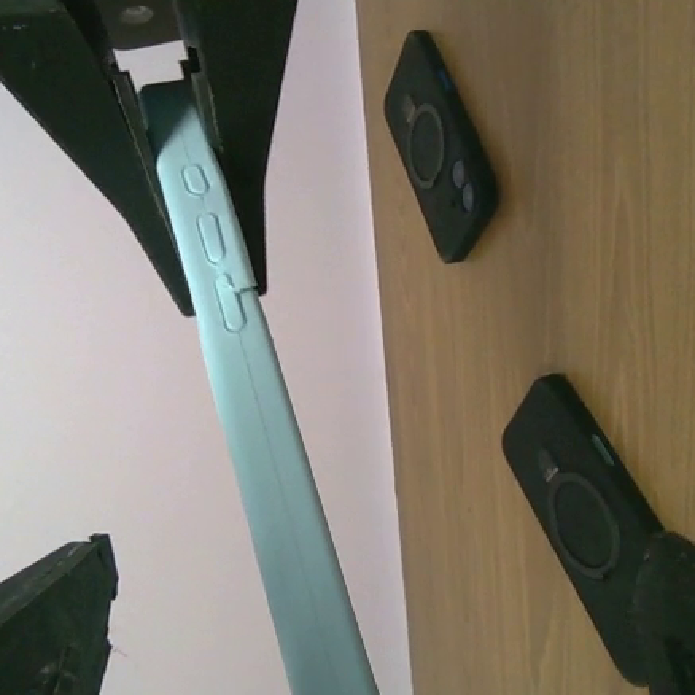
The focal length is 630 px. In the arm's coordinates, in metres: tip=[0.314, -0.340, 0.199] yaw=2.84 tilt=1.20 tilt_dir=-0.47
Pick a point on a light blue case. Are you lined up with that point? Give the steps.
Light blue case: at (334, 694)
Spot straight below the gripper: (371, 575)
Gap right in the picture: about 0.008 m, ignoring height (the point only appears left of the landing spot because of the viewpoint)
Gap up in the picture: about -0.011 m
Picture right, in the arm's axes = (cos(yaw), sin(yaw)) = (cos(2.84), sin(2.84)) = (-0.955, 0.297)
Picture up, in the arm's axes = (-sin(yaw), cos(yaw)) = (-0.297, -0.955)
Move = gap right * picture right + gap up * picture up = 0.008 * (-0.955, 0.297) + (-0.011) * (-0.297, -0.955) = (-0.004, 0.013) m
New position = tip + move = (0.314, -0.340) + (-0.004, 0.013) = (0.310, -0.327) m
Length of the move = sqrt((-0.004)^2 + 0.013^2) = 0.014 m
Lined up (within 0.02 m)? 0.014 < 0.02, so yes
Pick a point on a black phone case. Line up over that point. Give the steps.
Black phone case: at (597, 519)
Spot straight below the gripper: (371, 575)
Gap right in the picture: about -0.137 m, ignoring height (the point only appears right of the landing spot because of the viewpoint)
Gap up in the picture: about -0.111 m, ignoring height (the point only appears above the landing spot because of the viewpoint)
Picture right, in the arm's axes = (cos(yaw), sin(yaw)) = (cos(2.84), sin(2.84)) = (-0.955, 0.297)
Picture up, in the arm's axes = (-sin(yaw), cos(yaw)) = (-0.297, -0.955)
Move = gap right * picture right + gap up * picture up = -0.137 * (-0.955, 0.297) + (-0.111) * (-0.297, -0.955) = (0.164, 0.065) m
New position = tip + move = (0.314, -0.340) + (0.164, 0.065) = (0.478, -0.275) m
Length of the move = sqrt(0.164^2 + 0.065^2) = 0.176 m
Lined up before the move (within 0.02 m)? 0.176 >= 0.02, so no
